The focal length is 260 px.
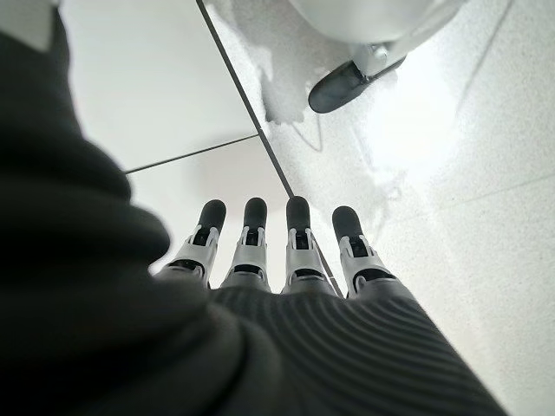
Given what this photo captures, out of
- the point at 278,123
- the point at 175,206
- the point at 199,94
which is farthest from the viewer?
the point at 278,123

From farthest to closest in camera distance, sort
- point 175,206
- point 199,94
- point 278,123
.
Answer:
point 278,123, point 199,94, point 175,206

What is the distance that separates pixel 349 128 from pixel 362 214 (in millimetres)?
184

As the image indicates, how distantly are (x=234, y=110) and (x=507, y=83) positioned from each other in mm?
447

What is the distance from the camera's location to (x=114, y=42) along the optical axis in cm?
26.1

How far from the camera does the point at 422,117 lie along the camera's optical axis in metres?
0.47

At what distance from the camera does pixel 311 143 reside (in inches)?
21.56

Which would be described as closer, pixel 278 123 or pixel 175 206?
pixel 175 206

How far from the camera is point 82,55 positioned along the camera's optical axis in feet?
0.73

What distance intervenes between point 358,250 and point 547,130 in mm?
551

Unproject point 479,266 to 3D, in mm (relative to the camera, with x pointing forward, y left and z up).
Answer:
(513, -452, -114)

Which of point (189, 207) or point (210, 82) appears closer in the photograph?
point (189, 207)

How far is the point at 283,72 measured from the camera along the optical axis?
0.52 metres

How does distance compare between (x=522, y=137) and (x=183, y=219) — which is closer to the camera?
(x=183, y=219)

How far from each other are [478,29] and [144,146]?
534mm

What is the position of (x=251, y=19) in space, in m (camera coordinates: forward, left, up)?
(0.506, 0.008, 0.374)

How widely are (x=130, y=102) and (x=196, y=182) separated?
0.329 ft

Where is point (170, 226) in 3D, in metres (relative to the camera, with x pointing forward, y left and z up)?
(0.242, 0.080, -0.016)

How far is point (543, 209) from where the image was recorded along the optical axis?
1.454 ft

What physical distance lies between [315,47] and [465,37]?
241mm

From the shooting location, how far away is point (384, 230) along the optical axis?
556mm

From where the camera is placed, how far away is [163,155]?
0.27 m

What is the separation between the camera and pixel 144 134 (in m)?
0.25
